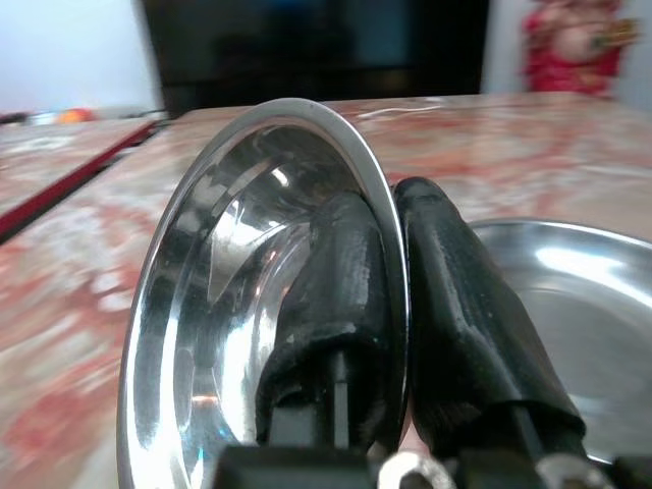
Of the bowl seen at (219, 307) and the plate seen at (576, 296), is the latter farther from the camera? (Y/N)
Y
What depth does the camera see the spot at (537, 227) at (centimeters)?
28.5 cm
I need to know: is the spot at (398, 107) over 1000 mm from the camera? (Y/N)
N
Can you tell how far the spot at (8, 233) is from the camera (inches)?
15.5 in
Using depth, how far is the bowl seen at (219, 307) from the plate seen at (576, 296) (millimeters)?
214 mm
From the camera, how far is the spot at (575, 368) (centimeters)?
20.4 cm
